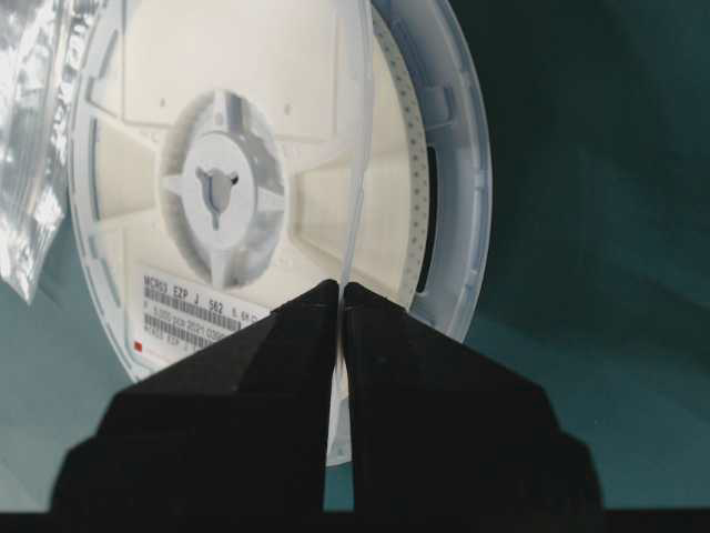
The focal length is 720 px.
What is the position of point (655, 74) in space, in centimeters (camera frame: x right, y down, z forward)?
(6.6, -4.4, 15.5)

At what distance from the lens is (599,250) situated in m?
0.168

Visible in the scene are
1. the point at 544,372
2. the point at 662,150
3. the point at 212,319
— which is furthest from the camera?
the point at 212,319

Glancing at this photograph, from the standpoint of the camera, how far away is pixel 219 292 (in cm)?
20.8

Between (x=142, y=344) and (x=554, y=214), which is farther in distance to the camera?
(x=142, y=344)

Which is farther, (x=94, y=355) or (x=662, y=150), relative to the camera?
(x=94, y=355)

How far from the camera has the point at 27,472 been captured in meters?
0.345

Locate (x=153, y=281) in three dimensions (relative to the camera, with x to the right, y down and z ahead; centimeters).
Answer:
(-6.2, 0.1, 22.6)

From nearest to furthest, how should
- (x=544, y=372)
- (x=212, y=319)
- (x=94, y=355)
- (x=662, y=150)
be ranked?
(x=662, y=150), (x=544, y=372), (x=212, y=319), (x=94, y=355)

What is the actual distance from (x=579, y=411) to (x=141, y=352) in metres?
0.139

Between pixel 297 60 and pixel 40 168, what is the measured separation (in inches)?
6.23

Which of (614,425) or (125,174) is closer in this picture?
(614,425)

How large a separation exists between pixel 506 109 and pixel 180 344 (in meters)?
0.120

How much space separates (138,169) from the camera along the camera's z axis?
0.720ft

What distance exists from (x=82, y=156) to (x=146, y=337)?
63mm

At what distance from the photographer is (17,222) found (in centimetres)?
31.3

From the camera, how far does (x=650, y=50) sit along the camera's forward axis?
0.155 meters

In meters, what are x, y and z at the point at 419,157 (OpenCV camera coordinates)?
(0.016, -0.028, 0.171)

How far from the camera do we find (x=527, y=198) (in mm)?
176

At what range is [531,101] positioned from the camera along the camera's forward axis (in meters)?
0.172

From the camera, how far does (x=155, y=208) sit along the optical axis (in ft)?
0.715

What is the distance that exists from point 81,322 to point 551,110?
0.699 feet

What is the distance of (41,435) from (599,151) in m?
0.279
